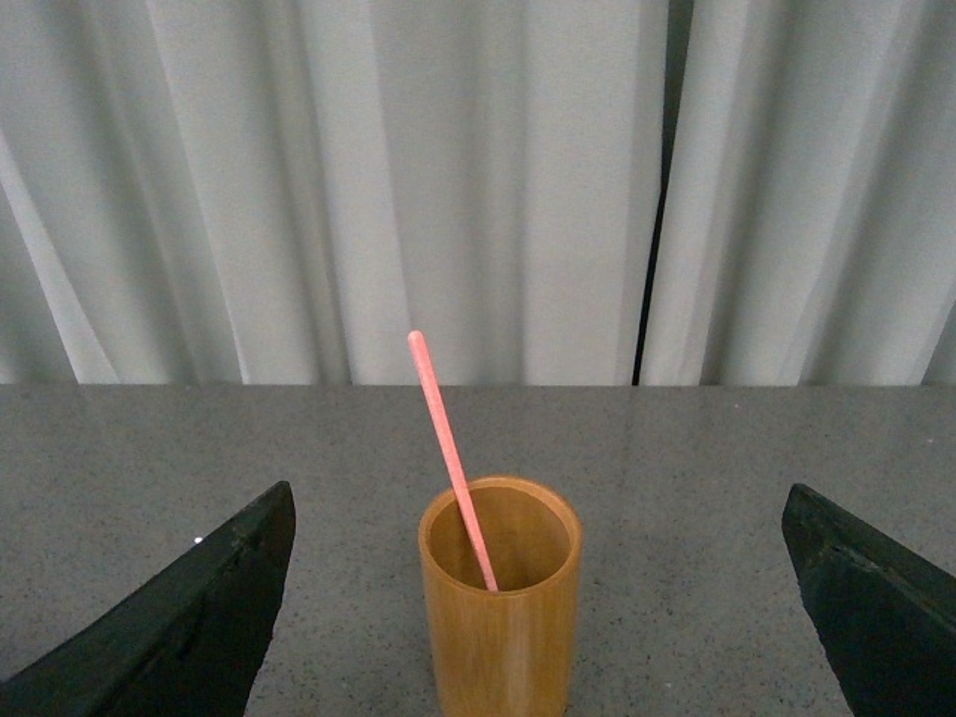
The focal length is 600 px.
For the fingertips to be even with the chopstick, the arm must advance 17 cm.
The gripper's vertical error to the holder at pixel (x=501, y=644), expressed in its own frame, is 18 cm down.
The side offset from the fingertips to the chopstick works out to 2 cm to the left.
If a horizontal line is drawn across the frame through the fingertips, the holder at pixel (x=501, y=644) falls below it.
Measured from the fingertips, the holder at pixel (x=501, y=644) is 21 cm away.
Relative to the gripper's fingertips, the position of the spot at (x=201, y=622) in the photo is lower.
